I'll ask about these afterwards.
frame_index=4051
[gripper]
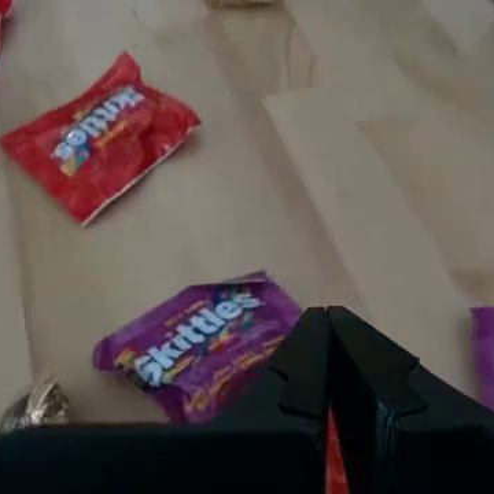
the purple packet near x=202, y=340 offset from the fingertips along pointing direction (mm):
52
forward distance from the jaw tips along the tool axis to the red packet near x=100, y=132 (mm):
129
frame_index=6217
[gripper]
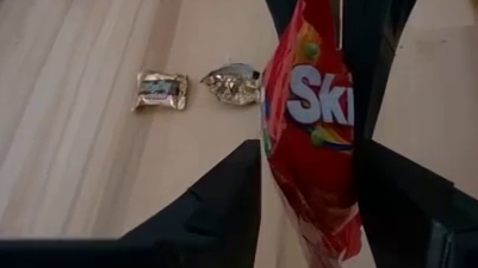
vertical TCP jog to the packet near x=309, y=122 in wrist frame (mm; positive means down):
-18
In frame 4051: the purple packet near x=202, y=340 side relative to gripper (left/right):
left
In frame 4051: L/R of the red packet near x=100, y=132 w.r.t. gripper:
left
